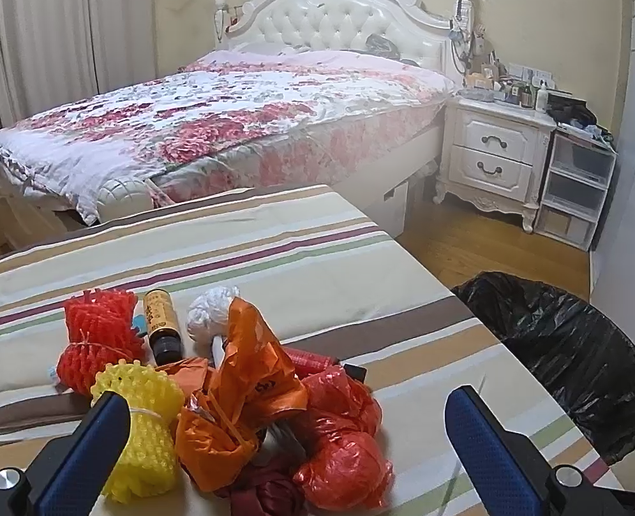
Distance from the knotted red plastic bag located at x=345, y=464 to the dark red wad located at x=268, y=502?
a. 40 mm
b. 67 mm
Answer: a
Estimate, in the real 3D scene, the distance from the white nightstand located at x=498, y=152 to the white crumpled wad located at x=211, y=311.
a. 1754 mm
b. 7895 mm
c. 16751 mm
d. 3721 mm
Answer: a
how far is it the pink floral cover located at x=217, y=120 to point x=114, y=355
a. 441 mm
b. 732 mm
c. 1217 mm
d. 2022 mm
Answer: b
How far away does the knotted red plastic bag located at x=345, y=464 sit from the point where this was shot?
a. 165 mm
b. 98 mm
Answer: a
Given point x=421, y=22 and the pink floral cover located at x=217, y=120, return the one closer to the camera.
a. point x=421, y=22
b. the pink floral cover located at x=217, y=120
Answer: b
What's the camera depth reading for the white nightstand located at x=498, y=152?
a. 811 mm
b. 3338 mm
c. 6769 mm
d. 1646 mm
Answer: d
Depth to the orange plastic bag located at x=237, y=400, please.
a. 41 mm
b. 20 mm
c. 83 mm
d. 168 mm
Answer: d
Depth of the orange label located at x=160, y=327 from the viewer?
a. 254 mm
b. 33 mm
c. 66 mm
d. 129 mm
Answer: a
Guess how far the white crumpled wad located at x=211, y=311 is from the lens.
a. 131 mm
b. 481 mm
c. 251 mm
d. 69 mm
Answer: c
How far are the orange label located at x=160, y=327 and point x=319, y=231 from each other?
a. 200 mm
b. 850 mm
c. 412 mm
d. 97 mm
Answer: a
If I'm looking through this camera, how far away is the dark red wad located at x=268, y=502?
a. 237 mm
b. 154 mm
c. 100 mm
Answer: b
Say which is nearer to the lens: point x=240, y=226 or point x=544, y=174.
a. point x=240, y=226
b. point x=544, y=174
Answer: a
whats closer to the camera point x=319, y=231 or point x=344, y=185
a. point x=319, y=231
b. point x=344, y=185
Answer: a
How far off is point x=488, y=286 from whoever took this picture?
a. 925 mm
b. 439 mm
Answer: b
